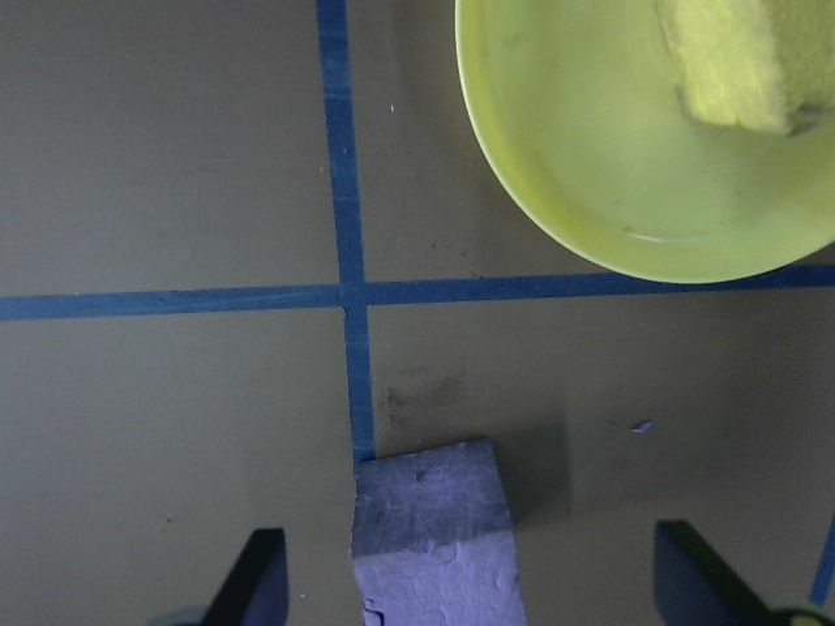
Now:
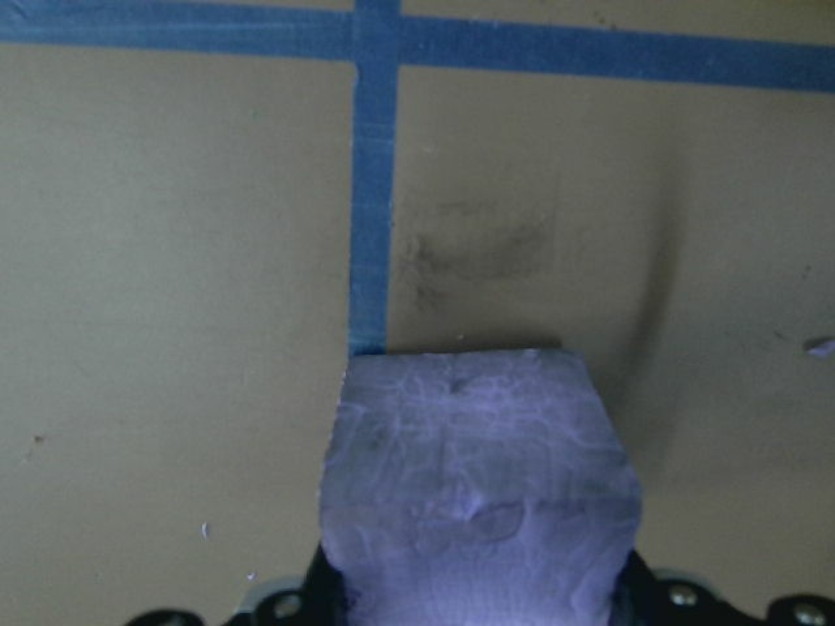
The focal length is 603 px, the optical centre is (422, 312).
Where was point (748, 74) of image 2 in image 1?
[561, 291]
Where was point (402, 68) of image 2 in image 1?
[368, 307]
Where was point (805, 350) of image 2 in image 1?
[630, 430]
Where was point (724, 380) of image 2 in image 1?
[584, 451]
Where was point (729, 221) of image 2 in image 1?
[567, 364]
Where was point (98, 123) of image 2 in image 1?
[204, 348]
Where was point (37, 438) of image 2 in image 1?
[168, 520]
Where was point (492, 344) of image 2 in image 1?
[439, 443]
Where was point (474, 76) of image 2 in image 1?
[408, 306]
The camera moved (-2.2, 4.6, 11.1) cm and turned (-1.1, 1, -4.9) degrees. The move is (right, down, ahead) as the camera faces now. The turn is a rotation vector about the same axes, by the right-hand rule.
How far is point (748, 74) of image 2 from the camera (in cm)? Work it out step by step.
Match in image 1: (561, 291)
Lens distortion: small
Corrected for the turn = (561, 291) rotated by (1.1, -1, 4.9) degrees = (552, 291)
Disparity in y = 291 - 74 = 217 px
Pixels from centre = 291 - 312 = -21 px
Depth = (focal length · move down - pixels from centre · move ahead) / disparity = (603 · 4.6 - (-21) · 11.1) / 217 = (2773.8 - (-233.1)) / 217 = 3006.9 / 217 = 13.9 cm
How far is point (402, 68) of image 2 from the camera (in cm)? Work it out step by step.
Match in image 1: (368, 307)
Lens distortion: small
Corrected for the turn = (368, 307) rotated by (1.1, -1, 4.9) degrees = (358, 290)
Disparity in y = 290 - 68 = 222 px
Pixels from centre = 290 - 312 = -22 px
Depth = (focal length · move down - pixels from centre · move ahead) / disparity = (603 · 4.6 - (-22) · 11.1) / 222 = (2773.8 - (-244.2)) / 222 = 3018 / 222 = 13.6 cm
